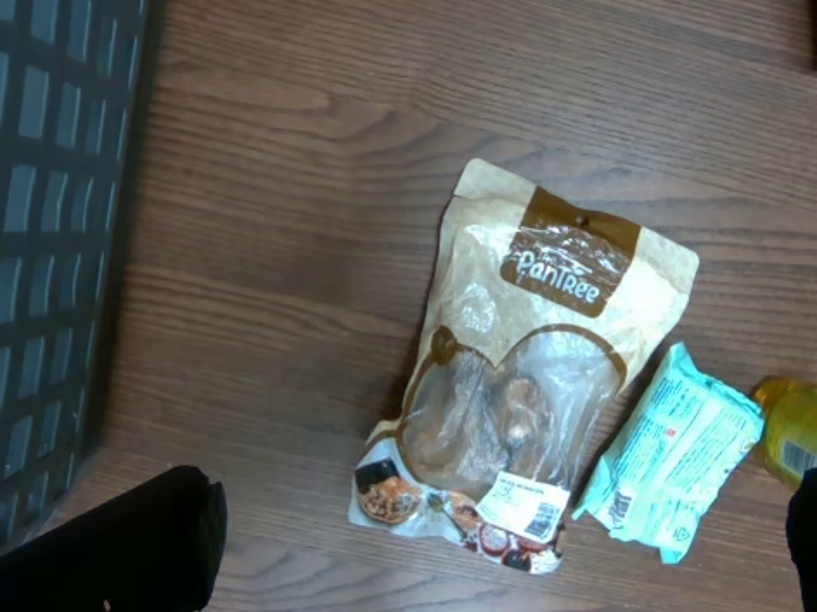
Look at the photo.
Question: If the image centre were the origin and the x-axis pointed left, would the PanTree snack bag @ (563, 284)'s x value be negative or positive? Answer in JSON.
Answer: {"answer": "negative"}

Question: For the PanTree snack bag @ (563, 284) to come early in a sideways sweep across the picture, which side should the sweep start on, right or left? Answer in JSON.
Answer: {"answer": "right"}

